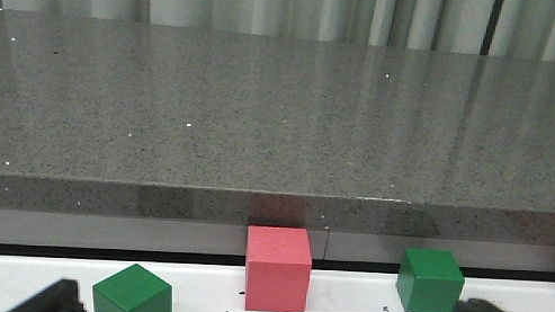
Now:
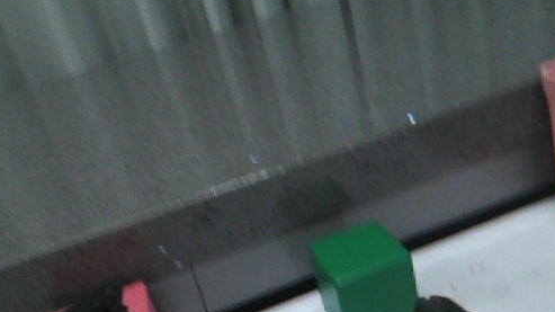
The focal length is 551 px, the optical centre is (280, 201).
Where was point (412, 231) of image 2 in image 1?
[469, 265]
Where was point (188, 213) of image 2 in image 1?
[347, 202]
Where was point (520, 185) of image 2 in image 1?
[545, 267]
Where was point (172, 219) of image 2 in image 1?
[337, 202]
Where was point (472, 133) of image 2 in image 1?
[530, 225]
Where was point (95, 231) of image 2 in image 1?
[293, 190]
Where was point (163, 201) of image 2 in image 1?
[335, 188]
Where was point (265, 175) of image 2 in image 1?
[398, 200]
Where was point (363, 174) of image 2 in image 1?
[454, 221]
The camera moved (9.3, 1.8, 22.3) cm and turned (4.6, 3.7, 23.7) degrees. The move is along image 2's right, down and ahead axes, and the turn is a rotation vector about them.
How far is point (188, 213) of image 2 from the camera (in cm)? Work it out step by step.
Same point in image 1: (347, 202)
Lens distortion: small
Without the rotation = (347, 202) rotated by (-4.6, -3.7, -23.7) degrees = (316, 225)
Disparity in x = 316 - 188 = 128 px
Pixels from centre = 316 - 280 = 36 px
Depth = (focal length * move right - pixels from centre * move ahead) / disparity = (551 * 9.3 - 36 * 22.3) / 128 = (5124.3 - 802.8) / 128 = 4321.5 / 128 = 33.8 cm
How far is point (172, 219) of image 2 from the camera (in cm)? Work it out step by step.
Same point in image 1: (337, 202)
Lens distortion: small
Without the rotation = (337, 202) rotated by (-4.6, -3.7, -23.7) degrees = (307, 229)
Disparity in x = 307 - 172 = 135 px
Pixels from centre = 307 - 280 = 27 px
Depth = (focal length * move right - pixels from centre * move ahead) / disparity = (551 * 9.3 - 27 * 22.3) / 135 = (5124.3 - 602.1) / 135 = 4522.2 / 135 = 33.5 cm
